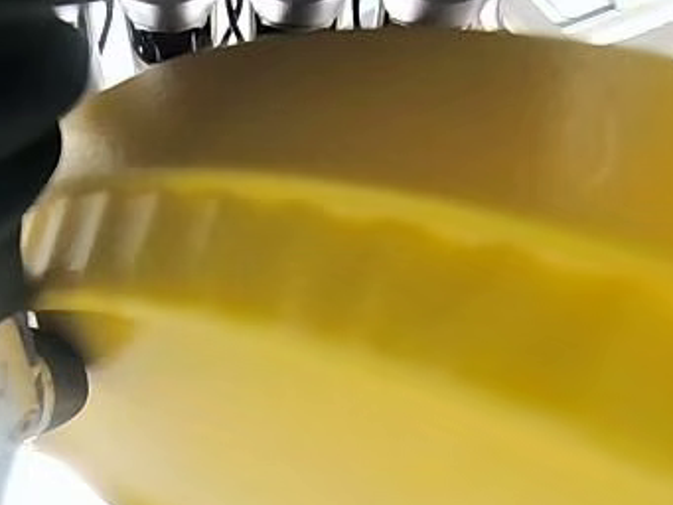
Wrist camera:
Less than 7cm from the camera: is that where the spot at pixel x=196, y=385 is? no
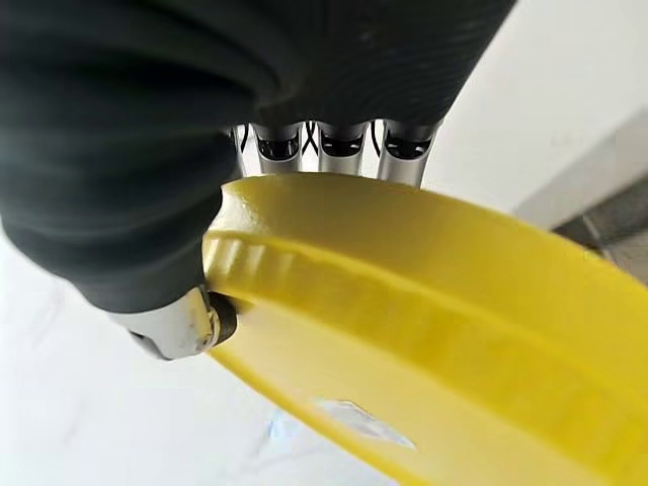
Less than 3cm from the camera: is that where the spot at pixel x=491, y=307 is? no
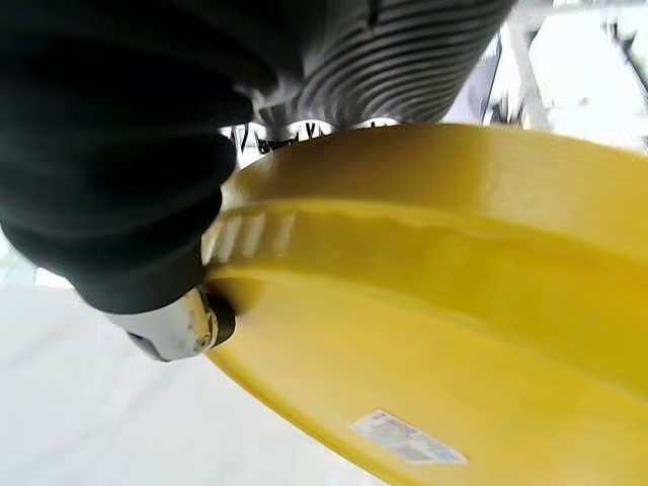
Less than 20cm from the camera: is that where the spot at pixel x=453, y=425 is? yes
